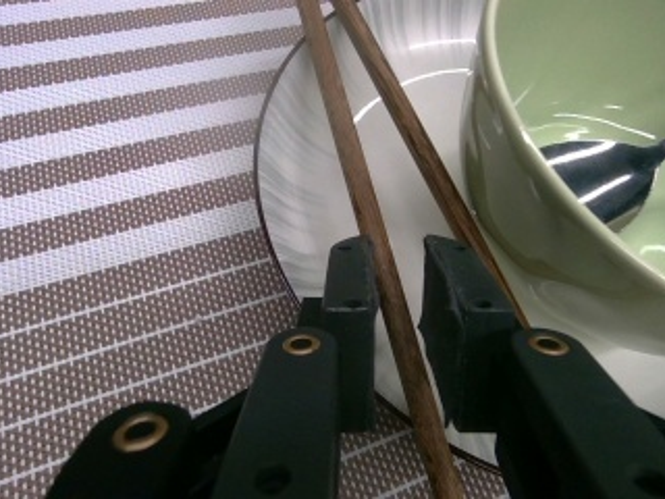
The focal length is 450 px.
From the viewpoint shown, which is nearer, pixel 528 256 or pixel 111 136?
pixel 528 256

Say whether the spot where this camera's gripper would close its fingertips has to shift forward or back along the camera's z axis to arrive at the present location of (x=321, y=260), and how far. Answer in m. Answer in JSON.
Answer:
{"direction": "forward", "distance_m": 0.022}

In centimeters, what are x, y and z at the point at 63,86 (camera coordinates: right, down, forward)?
(-10.0, -6.0, 17.0)

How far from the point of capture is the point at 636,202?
12.8 cm

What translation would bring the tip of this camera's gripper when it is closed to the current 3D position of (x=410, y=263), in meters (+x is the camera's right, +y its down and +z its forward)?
(0.009, -0.003, 0.028)

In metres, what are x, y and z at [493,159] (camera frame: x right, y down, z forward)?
(0.035, -0.020, 0.097)

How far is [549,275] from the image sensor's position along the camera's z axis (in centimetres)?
10.2

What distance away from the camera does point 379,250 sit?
0.102 metres

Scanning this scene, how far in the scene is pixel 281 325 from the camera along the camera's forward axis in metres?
0.139

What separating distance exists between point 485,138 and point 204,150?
0.340 feet

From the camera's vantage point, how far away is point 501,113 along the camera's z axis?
3.40 inches

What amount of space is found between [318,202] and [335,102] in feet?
0.115

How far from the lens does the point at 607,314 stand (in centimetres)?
9.6

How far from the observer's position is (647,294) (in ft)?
0.257

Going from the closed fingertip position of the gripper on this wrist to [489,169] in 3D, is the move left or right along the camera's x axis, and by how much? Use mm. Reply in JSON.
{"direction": "right", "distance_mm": 20}

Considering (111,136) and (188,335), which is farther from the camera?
(111,136)

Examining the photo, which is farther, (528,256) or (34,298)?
(34,298)

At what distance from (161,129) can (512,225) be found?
0.128 m

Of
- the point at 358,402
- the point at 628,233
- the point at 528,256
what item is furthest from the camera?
the point at 628,233

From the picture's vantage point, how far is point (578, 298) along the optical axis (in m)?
0.100

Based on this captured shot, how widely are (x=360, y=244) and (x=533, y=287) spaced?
49 mm

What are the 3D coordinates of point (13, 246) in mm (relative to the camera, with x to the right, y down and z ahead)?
(-99, -1, 143)

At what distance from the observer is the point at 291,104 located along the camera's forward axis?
14.4 cm

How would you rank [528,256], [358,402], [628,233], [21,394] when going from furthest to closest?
1. [628,233]
2. [21,394]
3. [528,256]
4. [358,402]

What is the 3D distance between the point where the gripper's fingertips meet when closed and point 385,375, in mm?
26

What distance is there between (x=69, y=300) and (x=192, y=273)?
0.117 ft

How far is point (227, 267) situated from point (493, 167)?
0.087 meters
